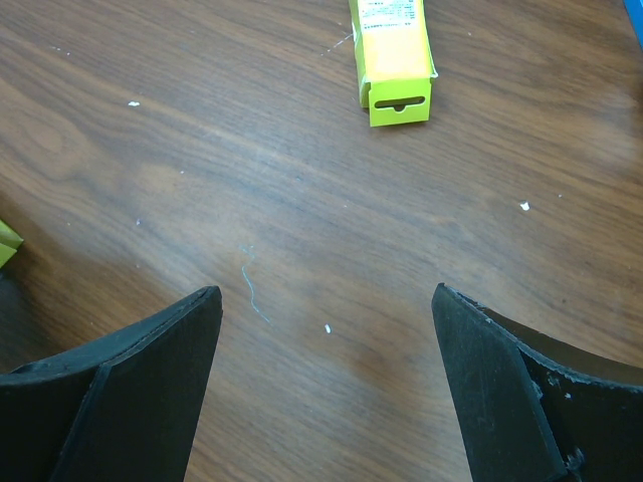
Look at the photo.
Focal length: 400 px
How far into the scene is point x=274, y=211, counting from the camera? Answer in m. 0.259 m
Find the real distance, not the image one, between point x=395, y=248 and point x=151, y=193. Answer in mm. 172 mm
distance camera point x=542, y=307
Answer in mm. 227 mm
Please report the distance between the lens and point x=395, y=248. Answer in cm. 24.4 cm
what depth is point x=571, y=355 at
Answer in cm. 8.1 cm
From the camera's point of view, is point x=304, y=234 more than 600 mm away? no
